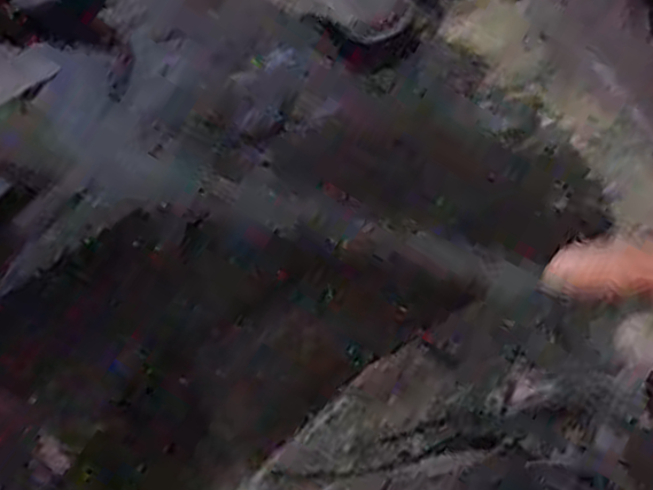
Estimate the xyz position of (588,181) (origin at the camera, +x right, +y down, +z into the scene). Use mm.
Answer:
(199, -47, 676)

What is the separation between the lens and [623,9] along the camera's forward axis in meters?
0.71

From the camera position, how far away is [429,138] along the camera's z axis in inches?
27.33

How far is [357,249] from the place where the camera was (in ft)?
2.21

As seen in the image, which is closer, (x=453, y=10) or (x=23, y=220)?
(x=23, y=220)

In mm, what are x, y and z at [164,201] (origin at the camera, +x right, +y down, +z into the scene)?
(-114, -32, 663)

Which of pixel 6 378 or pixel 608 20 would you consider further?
pixel 608 20

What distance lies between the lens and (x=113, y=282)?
66.2cm

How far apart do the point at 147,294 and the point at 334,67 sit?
0.734 ft

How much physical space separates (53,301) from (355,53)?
0.958 feet

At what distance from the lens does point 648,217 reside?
2.171ft

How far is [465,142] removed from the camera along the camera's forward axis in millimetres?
695

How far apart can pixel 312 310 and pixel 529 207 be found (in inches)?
7.03

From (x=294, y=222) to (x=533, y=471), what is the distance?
239 mm

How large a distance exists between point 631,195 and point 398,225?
17.7cm

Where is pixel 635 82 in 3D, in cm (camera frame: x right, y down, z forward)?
(24.3, -12.7, 68.9)

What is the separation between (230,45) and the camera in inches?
27.81

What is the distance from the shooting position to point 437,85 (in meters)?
0.71

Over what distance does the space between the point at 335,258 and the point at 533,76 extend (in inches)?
8.43

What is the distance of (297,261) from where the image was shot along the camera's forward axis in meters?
0.68

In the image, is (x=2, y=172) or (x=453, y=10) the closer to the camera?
(x=2, y=172)
